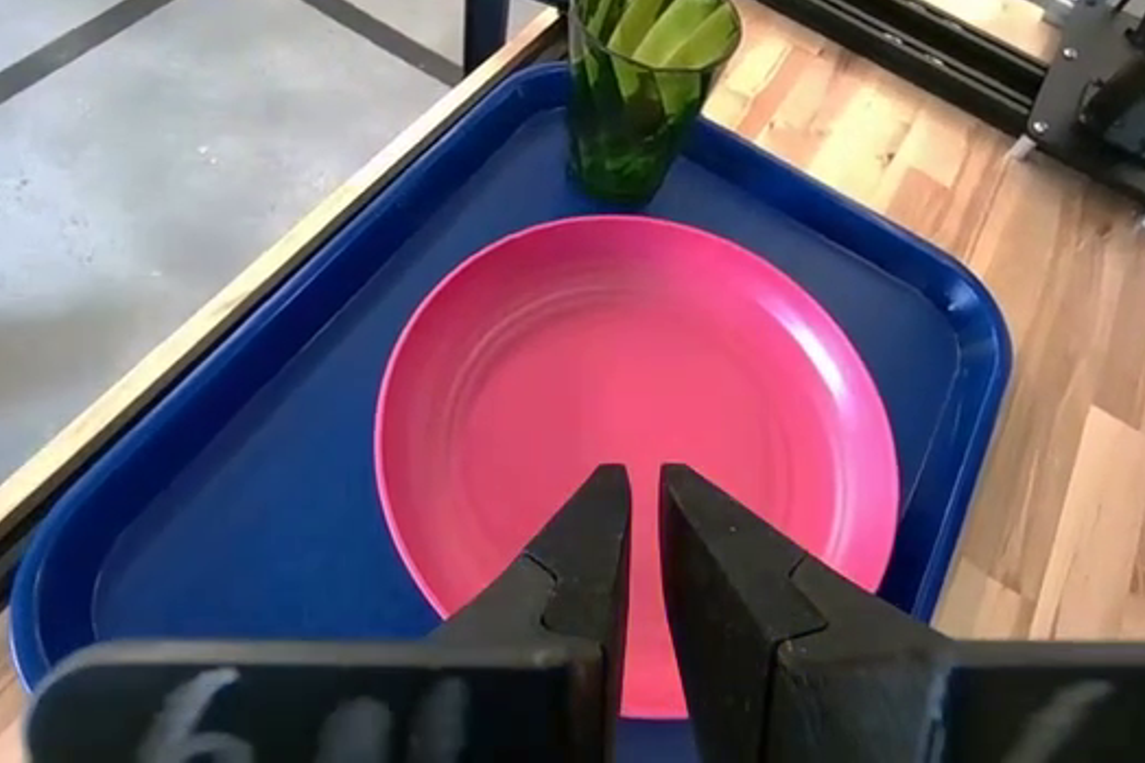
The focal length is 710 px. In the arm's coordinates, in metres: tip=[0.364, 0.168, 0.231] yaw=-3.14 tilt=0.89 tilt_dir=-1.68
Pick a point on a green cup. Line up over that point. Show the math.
Green cup: at (656, 22)
Going straight down, the gripper lands at: (541, 689)
Gap right in the picture ~ 0.047 m
Gap up in the picture ~ 0.344 m
Picture right, in the arm's axes = (cos(yaw), sin(yaw)) = (cos(-3.14), sin(-3.14)) = (-1.000, -0.002)
Picture up, in the arm's axes = (-sin(yaw), cos(yaw)) = (0.002, -1.000)
Move = gap right * picture right + gap up * picture up = 0.047 * (-1.000, -0.002) + 0.344 * (0.002, -1.000) = (-0.046, -0.344) m
Target = tip + move = (0.364, 0.168) + (-0.046, -0.344) = (0.318, -0.176) m
Length of the move = sqrt((-0.046)**2 + (-0.344)**2) = 0.347 m
Already lined up (within 0.02 m)? 0.347 >= 0.02, so no
